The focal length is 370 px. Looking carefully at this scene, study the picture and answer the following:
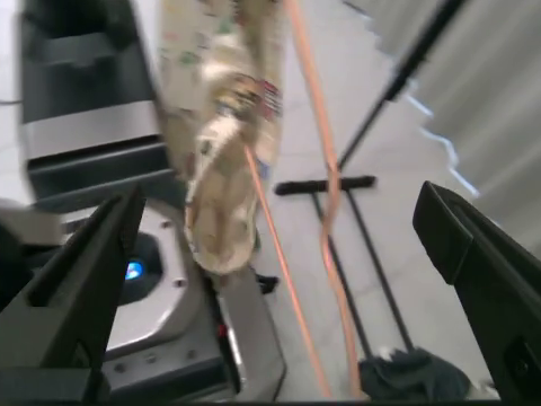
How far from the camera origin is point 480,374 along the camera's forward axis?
1.13 m

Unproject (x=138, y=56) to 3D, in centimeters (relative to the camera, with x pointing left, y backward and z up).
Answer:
(16.4, -43.8, 18.0)

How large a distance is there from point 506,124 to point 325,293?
2.967 feet

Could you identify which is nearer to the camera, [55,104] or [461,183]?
[55,104]

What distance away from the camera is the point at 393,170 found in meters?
1.49

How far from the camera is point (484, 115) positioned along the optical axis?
1.44 metres

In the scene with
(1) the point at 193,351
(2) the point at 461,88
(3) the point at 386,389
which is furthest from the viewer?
(2) the point at 461,88

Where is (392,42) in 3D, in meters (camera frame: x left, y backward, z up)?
(-0.603, -1.809, 0.794)

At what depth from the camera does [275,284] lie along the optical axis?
1042mm

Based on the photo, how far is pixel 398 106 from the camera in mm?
1683

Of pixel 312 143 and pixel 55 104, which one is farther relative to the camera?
pixel 312 143

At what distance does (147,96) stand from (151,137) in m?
0.06

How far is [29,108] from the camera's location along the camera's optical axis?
0.38 metres

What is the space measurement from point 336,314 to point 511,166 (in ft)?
2.78

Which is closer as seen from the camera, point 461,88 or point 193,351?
point 193,351

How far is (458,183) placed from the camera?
1521 mm

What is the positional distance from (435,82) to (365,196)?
0.67 metres

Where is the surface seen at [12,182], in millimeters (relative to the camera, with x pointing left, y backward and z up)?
(777, -1044, 63)

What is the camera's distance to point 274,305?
1.09 m

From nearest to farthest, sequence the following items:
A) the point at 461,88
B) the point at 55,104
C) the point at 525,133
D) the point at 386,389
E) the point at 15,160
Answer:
the point at 55,104 → the point at 386,389 → the point at 15,160 → the point at 525,133 → the point at 461,88

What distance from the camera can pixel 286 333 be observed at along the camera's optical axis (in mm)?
1063

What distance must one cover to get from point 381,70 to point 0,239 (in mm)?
1857

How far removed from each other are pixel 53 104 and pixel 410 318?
3.789 feet
